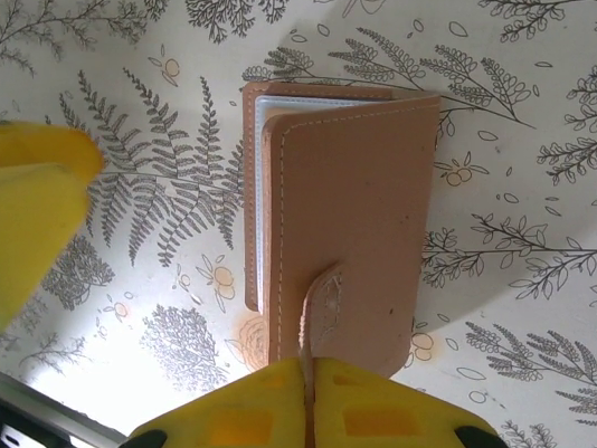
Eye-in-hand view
### I need to know which of the surface at (331, 280) and the surface at (485, 54) is farther from the camera.
The surface at (485, 54) is the farther one.

### I need to know which of the surface at (444, 132) and the surface at (239, 409) is farther from the camera.
The surface at (444, 132) is the farther one.

### I need to know which of the surface at (19, 403) and the surface at (560, 110) is farther from the camera.
The surface at (19, 403) is the farther one.

